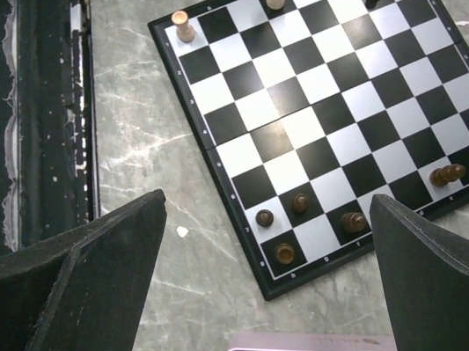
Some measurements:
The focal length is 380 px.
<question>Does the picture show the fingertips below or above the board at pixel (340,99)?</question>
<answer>Below.</answer>
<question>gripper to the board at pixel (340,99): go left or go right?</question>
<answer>Right.</answer>
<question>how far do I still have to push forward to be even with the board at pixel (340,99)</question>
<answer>About 191 mm.</answer>
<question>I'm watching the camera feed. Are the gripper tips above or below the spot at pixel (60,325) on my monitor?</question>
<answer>Above.</answer>
